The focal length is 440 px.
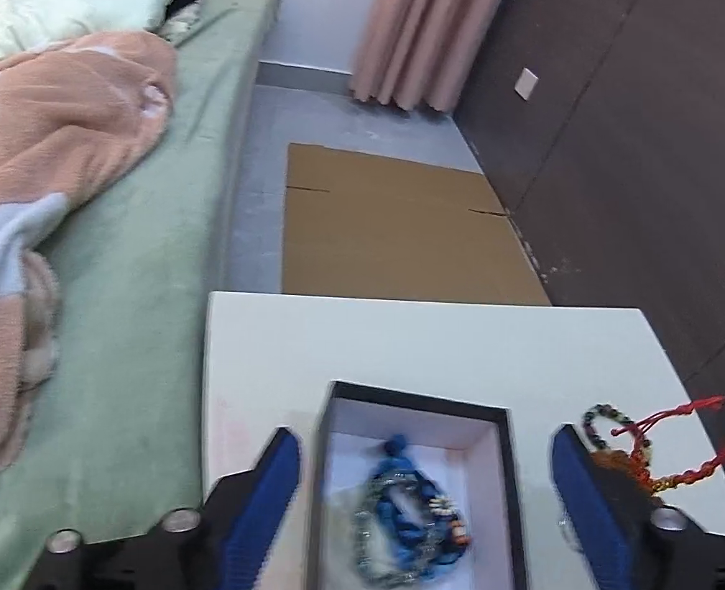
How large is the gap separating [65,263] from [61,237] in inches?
1.34

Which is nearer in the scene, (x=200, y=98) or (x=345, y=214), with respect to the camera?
(x=200, y=98)

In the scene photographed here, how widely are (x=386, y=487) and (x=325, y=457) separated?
0.06 m

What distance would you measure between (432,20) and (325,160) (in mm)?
649

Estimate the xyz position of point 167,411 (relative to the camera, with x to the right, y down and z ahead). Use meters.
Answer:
(-0.128, 0.072, 0.259)

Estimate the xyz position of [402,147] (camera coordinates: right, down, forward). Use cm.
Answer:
(12.9, -52.2, 149.7)

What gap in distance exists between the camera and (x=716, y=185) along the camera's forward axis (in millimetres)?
624

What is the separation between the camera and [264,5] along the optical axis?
95.4 cm

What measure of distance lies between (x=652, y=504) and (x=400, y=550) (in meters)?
0.18

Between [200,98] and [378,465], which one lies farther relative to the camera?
[200,98]

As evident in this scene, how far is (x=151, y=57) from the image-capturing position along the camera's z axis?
0.47 m

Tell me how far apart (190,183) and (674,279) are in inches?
33.77

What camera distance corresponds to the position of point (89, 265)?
312 millimetres

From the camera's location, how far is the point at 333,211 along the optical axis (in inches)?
45.78

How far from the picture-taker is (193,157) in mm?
451

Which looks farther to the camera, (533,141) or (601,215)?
(533,141)

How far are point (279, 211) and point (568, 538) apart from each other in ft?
3.32

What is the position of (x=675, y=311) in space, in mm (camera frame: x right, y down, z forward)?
(616, 25, 716)

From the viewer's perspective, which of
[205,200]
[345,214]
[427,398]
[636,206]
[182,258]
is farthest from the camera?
[345,214]

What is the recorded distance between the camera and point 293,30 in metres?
1.46

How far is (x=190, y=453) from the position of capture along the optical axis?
24.7 centimetres

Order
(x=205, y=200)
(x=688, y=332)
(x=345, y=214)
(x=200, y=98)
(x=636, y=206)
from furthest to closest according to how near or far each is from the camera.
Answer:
(x=345, y=214) → (x=636, y=206) → (x=688, y=332) → (x=200, y=98) → (x=205, y=200)

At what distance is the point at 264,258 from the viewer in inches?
39.15
